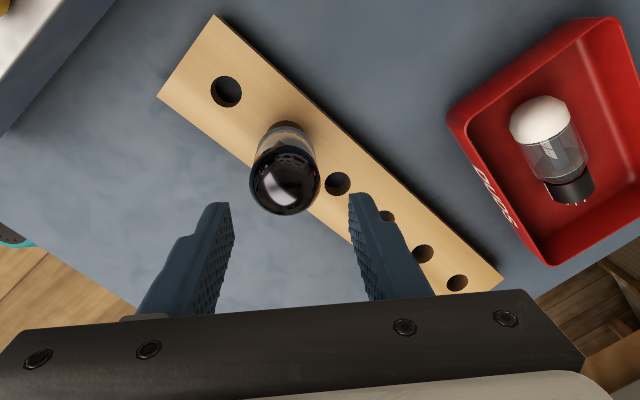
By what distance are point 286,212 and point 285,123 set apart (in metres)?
0.09

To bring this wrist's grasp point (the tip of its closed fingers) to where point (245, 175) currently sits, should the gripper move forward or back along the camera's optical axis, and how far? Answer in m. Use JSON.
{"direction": "forward", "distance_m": 0.134}

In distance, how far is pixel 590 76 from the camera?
281 mm

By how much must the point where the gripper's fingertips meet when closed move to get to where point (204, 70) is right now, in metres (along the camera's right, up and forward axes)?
(-0.067, 0.098, 0.078)

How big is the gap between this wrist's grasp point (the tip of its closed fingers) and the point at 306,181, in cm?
2.8

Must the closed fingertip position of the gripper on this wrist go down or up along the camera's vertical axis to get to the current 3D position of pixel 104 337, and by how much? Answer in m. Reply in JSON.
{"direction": "down", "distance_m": 0.020}

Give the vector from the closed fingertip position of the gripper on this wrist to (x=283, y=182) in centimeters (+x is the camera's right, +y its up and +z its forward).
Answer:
(-0.5, 1.7, 1.7)

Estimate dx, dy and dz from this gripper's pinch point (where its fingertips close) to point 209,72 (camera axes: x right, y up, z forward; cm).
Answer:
(-6.4, 9.7, 7.9)

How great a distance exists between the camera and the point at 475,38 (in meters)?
0.26

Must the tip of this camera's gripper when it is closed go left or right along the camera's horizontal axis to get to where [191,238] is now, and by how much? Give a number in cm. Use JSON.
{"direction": "left", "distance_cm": 3.4}

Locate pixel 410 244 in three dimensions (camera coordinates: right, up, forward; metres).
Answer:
(0.084, -0.042, 0.322)

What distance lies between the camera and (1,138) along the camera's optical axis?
0.877 feet

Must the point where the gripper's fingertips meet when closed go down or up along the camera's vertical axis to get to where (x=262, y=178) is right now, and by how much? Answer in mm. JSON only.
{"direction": "up", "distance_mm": 19}

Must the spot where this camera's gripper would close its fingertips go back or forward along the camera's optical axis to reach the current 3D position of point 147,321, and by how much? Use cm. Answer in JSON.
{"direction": "back", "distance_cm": 8.9}

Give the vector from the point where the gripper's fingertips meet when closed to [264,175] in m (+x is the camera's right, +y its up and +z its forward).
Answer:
(-0.015, 0.020, 0.018)

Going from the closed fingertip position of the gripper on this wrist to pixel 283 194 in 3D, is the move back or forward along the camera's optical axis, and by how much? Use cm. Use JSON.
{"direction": "forward", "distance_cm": 2.0}

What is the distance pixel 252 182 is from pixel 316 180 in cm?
3.5

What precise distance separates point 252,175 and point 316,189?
1.41 inches

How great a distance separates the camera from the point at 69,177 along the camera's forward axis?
285 millimetres

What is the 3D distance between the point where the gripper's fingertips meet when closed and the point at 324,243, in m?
0.18
